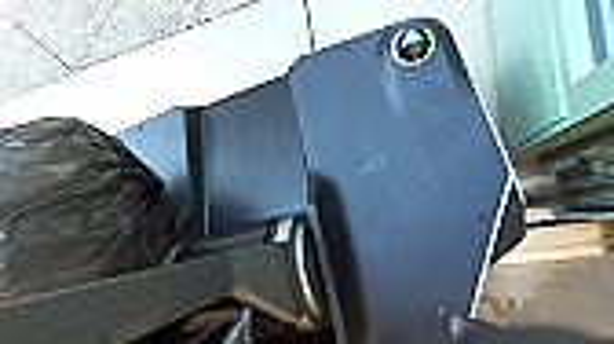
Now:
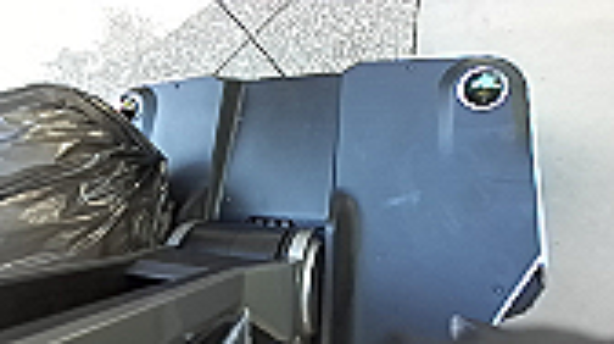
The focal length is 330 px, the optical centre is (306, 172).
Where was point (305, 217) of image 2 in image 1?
[290, 210]
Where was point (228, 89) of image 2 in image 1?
[190, 117]
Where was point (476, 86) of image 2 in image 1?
[405, 44]
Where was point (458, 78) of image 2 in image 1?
[389, 43]
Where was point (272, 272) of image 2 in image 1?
[258, 251]
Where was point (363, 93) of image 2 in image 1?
[310, 82]
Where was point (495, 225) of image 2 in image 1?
[461, 161]
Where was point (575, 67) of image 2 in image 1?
[499, 14]
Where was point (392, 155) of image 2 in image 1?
[352, 128]
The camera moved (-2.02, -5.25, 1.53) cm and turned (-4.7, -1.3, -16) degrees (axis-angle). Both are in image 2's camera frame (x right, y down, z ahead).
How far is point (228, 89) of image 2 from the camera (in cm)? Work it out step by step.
Match in image 1: (190, 117)
Lens distortion: small
Without the rotation = (190, 117) rotated by (4.7, 1.3, 16) degrees = (220, 60)
Shift in y = 60 − 89 = -29 px
Pixels from centre = 60 − 172 = -112 px
Depth = (focal length × move down − pixels from centre × move ahead) / shift = (330 × (-5.25) − (-112) × 1.53) / (-29) = (-1732.5 − (-171.36)) / (-29) = -1561.14 / (-29) = 53.8 cm
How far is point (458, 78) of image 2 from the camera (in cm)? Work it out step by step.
Match in image 1: (389, 43)
Lens distortion: small
Without the rotation = (389, 43) rotated by (4.7, 1.3, 16) degrees = (437, 41)
Shift in y = 41 − 78 = -37 px
Pixels from centre = 41 − 172 = -131 px
Depth = (focal length × move down − pixels from centre × move ahead) / shift = (330 × (-5.25) − (-131) × 1.53) / (-37) = (-1732.5 − (-200.43)) / (-37) = -1532.07 / (-37) = 41.4 cm
